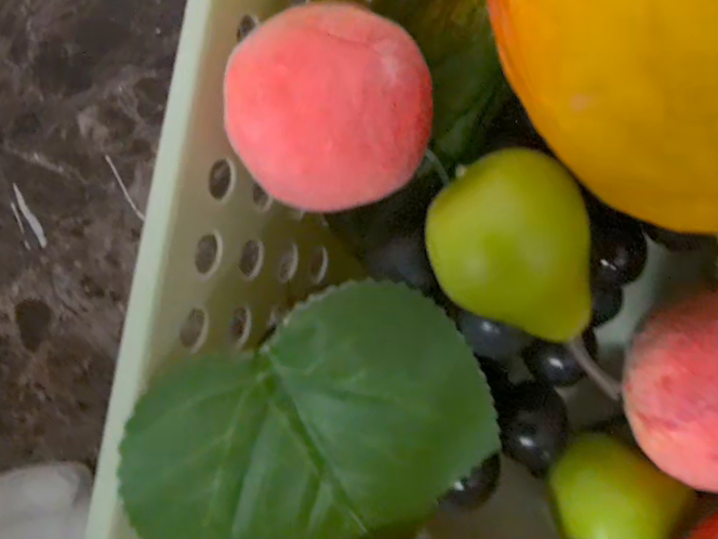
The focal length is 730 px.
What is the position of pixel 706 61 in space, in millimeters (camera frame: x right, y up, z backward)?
(46, 26, -90)

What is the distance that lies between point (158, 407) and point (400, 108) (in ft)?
0.235

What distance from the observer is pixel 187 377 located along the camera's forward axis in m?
0.150

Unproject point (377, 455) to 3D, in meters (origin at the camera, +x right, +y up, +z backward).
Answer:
(0.005, -0.036, -0.160)

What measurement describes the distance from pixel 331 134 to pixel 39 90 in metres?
0.182

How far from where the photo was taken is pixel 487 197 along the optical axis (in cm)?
12.5

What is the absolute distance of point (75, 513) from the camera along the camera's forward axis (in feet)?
0.838

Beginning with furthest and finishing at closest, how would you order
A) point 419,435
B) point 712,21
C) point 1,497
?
1. point 1,497
2. point 419,435
3. point 712,21

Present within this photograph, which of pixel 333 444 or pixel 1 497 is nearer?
pixel 333 444

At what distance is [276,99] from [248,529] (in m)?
0.084

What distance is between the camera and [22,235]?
275 millimetres

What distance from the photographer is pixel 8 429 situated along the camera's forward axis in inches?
10.79

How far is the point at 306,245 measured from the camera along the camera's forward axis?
182 mm

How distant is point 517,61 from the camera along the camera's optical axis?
112mm

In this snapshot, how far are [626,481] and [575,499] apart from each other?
0.012 metres

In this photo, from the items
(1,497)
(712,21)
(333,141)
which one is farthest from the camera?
(1,497)

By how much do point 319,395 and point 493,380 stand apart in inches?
1.75

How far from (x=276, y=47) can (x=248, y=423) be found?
7.0cm

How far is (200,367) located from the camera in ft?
0.494

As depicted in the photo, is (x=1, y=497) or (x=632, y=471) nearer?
(x=632, y=471)

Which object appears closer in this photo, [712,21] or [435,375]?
[712,21]

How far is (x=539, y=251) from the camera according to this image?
0.407 ft

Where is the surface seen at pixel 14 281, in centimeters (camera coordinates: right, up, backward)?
(-12.2, -0.2, -27.6)
